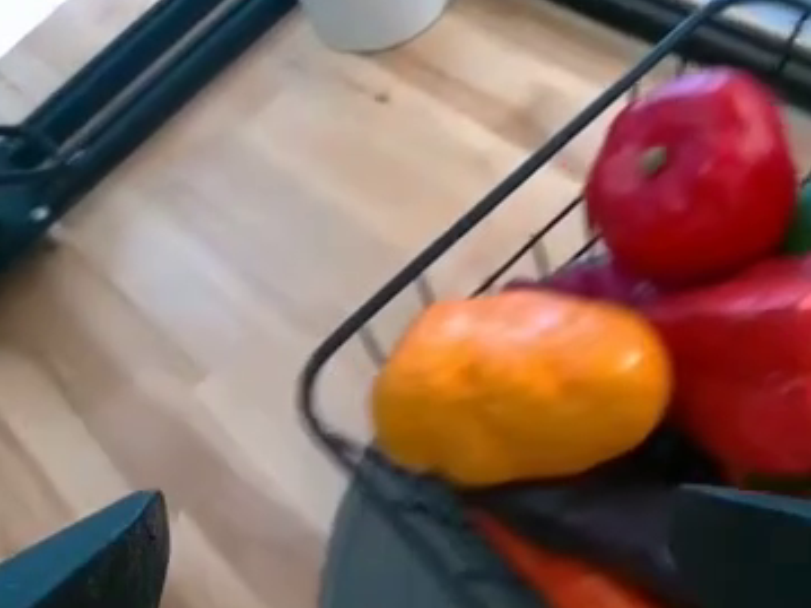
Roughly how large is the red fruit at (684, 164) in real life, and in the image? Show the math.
Real size ≈ 6.4 cm
Edge pixels: (651, 94), (733, 269)
Size in pixels = √((733 − 651)² + (269 − 94)²) = 193 px
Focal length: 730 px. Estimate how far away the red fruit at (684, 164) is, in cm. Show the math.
Distance = focal length × real size ÷ size in pixels = 730 × 6.4 ÷ 193 = 24.2 cm
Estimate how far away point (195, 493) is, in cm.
37.4
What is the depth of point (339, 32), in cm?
45.9
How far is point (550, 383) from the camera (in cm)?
21.2
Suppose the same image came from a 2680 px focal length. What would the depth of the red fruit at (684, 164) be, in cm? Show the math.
Distance = focal length × real size ÷ size in pixels = 2680 × 6.4 ÷ 193 = 88.9 cm
